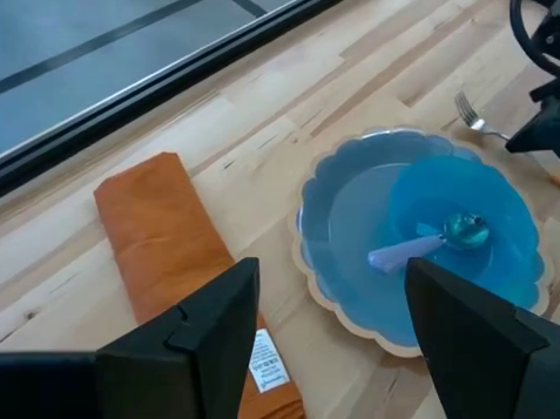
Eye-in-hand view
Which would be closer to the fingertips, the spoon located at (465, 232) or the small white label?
The small white label.
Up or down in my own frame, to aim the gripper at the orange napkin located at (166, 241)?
Down.
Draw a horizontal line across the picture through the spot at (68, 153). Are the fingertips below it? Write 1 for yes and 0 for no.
1.
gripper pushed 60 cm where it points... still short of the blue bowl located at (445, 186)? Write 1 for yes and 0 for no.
0
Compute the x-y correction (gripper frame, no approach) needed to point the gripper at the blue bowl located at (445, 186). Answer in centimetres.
11.5 cm right, 3.9 cm down.
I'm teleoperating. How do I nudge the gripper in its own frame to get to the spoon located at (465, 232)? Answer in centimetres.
12.4 cm right, 7.0 cm down, 19.8 cm forward.
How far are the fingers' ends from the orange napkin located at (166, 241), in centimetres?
22.1 cm.
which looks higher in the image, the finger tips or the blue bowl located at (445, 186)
The blue bowl located at (445, 186).
